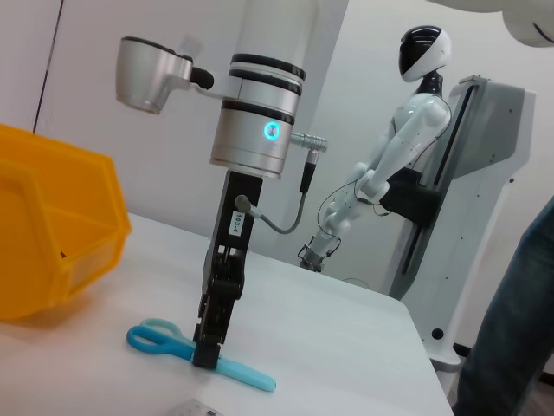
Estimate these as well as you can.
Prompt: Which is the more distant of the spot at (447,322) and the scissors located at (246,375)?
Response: the spot at (447,322)

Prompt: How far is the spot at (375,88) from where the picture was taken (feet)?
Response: 7.8 ft

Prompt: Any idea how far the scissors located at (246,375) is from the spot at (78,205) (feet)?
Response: 0.7 ft

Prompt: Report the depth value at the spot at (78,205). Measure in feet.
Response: 1.6 ft

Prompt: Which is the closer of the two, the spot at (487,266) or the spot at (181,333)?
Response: the spot at (181,333)

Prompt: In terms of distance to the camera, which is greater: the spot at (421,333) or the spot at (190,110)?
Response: the spot at (421,333)

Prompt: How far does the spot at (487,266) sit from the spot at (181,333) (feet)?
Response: 7.9 ft

